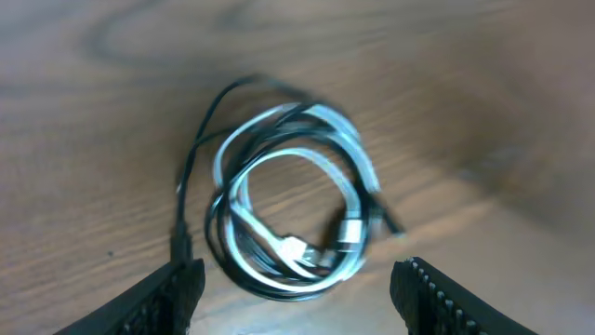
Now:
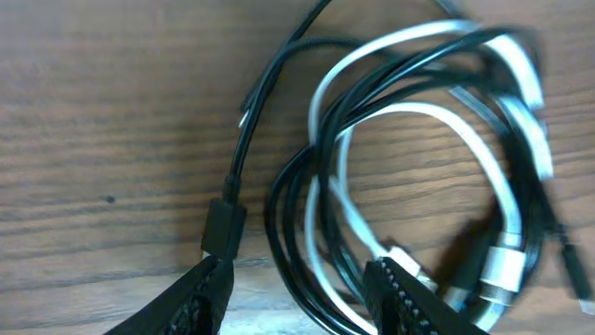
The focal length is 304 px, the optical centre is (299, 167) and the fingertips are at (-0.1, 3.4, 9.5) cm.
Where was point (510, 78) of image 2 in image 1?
[329, 125]
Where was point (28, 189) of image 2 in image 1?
[61, 261]
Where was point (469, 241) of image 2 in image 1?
[336, 222]
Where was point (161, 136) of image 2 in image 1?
[134, 209]
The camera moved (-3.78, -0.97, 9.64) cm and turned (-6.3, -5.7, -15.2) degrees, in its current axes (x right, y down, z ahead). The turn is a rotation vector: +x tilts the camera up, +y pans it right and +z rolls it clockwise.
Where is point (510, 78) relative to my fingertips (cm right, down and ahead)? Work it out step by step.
Match in image 1: (329, 125)
Lens distortion: small
With the camera's turn undone = (329, 125) rotated by (6.3, 5.7, 15.2) degrees = (375, 104)
Parallax in x = 375 - 510 = -135 px
Pixels from centre = 375 - 299 = 76 px
Depth = (focal length × move right - pixels from centre × move ahead) / parallax = (304 × (-3.78) - 76 × 9.64) / (-135) = (-1149.12 - 732.64) / (-135) = -1881.76 / (-135) = 13.9 cm
Right of the camera ≈ 9.8 cm
Down from the camera ≈ -4.1 cm
From the fingertips = (right, down, depth) - fingertips = (9.8, -4.1, 13.9) - (-0.1, 3.4, 9.5) = (9.9, -7.5, 4.4) cm
Between the fingers? no
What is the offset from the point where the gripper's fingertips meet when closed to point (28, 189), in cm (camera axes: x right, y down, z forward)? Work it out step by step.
Match in image 1: (61, 261)
Lens distortion: small
With the camera's turn undone = (61, 261) rotated by (6.3, 5.7, 15.2) degrees = (99, 165)
Parallax in x = 99 - 28 = 71 px
Pixels from centre = 99 - 299 = -200 px
Depth = (focal length × move right - pixels from centre × move ahead) / parallax = (304 × (-3.78) - (-200) × 9.64) / 71 = (-1149.12 - (-1928)) / 71 = 778.88 / 71 = 11.0 cm
Right of the camera ≈ -10.0 cm
Down from the camera ≈ 0.8 cm
From the fingertips = (right, down, depth) - fingertips = (-10.0, 0.8, 11.0) - (-0.1, 3.4, 9.5) = (-9.9, -2.6, 1.5) cm
Between the fingers? no
